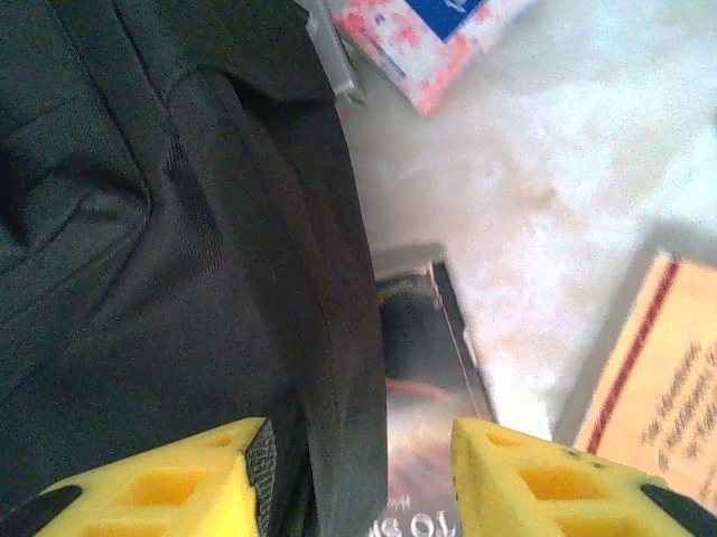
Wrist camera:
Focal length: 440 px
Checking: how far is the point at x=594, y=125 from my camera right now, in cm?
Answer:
19 cm
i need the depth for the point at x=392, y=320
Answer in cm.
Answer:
22 cm
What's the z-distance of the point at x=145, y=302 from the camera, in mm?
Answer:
162 mm
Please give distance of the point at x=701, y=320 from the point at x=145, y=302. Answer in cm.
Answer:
21 cm
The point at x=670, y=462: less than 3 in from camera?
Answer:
no
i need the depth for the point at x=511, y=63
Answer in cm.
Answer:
19 cm
